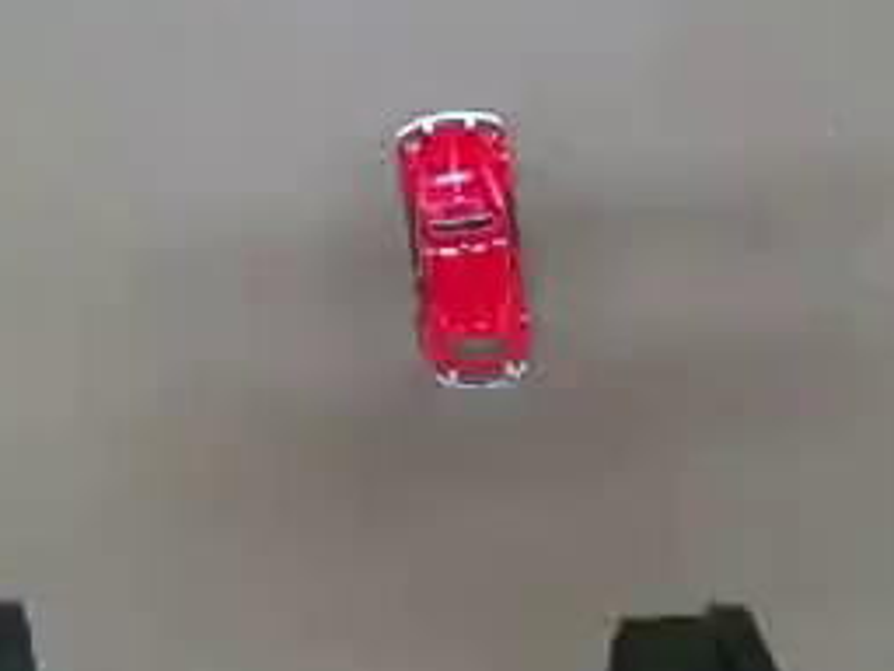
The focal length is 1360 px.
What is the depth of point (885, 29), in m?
0.555
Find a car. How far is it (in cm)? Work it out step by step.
Position in the image: (466, 256)
Endpoints: (449, 112), (480, 386)
Apparent size = √((480 - 449)² + (386 - 112)²) = 276 px
Physical size ≈ 11.4 cm
Distance from the camera = focal length × physical size / apparent size = 1360 × 11.4 / 276 = 56.2 cm
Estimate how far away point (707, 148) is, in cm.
56.3
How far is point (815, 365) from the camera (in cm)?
57.7
